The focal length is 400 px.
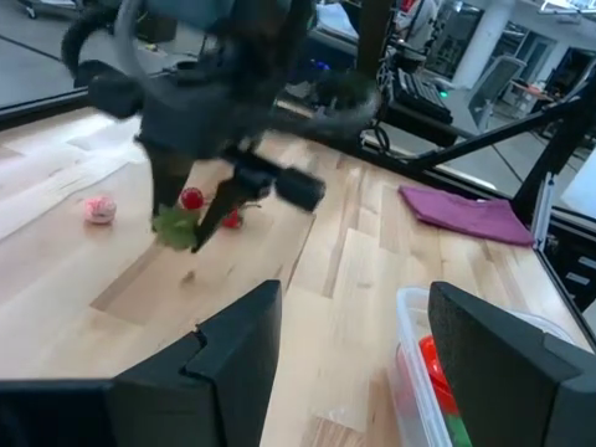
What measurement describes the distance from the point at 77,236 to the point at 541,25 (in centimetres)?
467.5

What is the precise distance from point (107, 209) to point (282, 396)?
234 mm

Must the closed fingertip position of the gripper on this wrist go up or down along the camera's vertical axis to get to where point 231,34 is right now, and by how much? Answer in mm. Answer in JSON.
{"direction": "up", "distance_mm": 129}

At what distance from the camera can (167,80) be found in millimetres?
246

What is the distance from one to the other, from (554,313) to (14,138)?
2.214 feet

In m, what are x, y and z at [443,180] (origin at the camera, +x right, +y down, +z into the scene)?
(0.285, -0.084, 0.771)

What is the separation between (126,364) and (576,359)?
27.2 centimetres

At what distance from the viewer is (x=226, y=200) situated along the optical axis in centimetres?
30.5

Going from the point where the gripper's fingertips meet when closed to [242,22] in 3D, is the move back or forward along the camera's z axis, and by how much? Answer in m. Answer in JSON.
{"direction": "forward", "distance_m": 0.120}

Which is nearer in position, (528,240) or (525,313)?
(525,313)

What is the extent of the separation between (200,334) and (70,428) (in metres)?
0.037

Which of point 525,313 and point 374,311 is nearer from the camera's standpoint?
point 374,311

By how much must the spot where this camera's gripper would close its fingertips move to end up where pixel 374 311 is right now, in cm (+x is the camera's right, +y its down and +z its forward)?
(6.0, 6.6, 28.5)

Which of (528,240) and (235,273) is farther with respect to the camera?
(528,240)

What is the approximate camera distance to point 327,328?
0.354m

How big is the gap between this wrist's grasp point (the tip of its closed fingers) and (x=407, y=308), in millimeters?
215

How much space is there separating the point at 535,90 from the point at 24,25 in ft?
15.160

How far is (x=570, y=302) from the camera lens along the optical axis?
533mm

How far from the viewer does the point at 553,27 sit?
374.1 centimetres

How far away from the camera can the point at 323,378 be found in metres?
0.308

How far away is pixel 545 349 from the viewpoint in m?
0.065

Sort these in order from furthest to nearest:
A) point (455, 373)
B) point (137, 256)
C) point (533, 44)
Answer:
point (533, 44), point (137, 256), point (455, 373)

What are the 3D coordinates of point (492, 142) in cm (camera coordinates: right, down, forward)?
(36.3, -15.2, 73.0)

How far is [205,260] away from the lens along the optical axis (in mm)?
384

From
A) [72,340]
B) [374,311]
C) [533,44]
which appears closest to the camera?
[72,340]

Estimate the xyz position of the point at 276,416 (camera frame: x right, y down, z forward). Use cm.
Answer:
(-1.4, 13.0, 27.0)

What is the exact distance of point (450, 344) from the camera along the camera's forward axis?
3.51 inches
